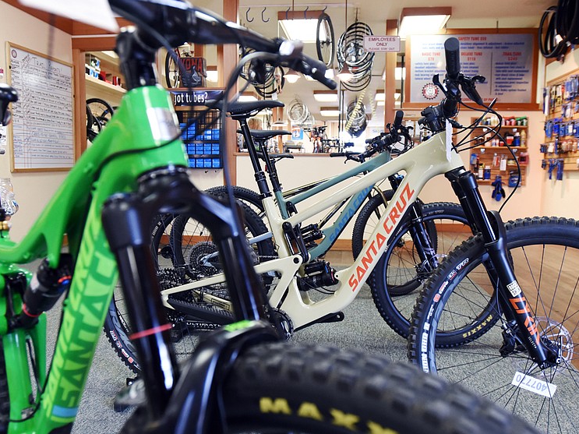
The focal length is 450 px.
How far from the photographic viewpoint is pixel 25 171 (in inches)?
159

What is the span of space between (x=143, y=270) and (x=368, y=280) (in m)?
1.70

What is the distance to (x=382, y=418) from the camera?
0.38m

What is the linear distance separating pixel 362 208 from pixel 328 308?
907 millimetres

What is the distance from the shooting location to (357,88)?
6273 mm

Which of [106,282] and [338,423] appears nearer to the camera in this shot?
[338,423]

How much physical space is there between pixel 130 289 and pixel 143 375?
0.10 m

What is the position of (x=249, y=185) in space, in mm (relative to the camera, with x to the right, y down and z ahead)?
(-411, -332, 4683)

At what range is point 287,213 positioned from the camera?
6.55ft

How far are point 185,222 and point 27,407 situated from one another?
1500mm

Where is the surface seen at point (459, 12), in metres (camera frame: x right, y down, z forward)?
(2.09, -2.51, 5.50)

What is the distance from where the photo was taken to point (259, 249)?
2.17 metres

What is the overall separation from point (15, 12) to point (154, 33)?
14.6 ft

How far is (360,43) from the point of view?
211 inches

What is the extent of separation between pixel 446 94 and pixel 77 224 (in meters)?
1.15

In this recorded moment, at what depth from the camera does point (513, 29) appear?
5.65 metres

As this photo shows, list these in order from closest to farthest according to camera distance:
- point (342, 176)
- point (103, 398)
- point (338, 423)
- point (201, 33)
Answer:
point (338, 423) < point (201, 33) < point (103, 398) < point (342, 176)

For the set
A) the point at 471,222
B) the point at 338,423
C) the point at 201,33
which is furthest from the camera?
the point at 471,222

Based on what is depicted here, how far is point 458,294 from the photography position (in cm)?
233

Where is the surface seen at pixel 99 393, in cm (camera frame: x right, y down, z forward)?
(-69, 65, 166)

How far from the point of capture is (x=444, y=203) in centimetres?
205

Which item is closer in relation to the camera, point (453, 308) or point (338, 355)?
point (338, 355)
